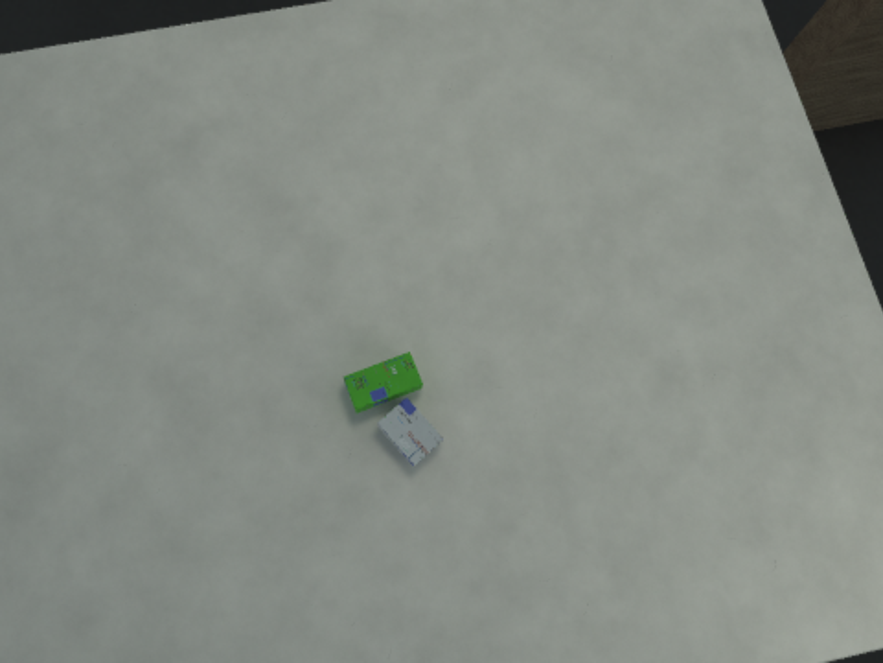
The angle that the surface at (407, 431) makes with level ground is 0 deg.
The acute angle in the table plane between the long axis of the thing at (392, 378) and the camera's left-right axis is 22 deg.
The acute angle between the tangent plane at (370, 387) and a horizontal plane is 0 deg.
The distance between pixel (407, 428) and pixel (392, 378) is 5 centimetres.
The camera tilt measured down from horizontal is 74 deg.
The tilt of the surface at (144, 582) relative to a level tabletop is 0 deg.
